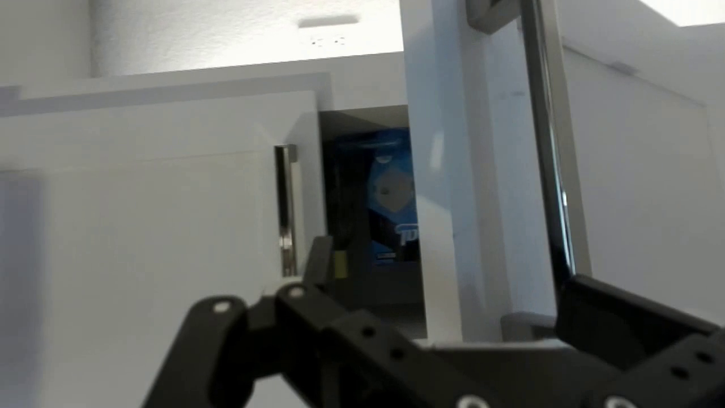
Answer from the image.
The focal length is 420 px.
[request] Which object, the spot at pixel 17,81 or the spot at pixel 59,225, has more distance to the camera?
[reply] The spot at pixel 17,81.
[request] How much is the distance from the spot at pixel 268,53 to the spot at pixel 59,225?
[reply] 0.477 metres.
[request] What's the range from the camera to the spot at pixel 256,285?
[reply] 0.383 metres.
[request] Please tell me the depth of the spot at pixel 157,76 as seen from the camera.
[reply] 0.434 metres.
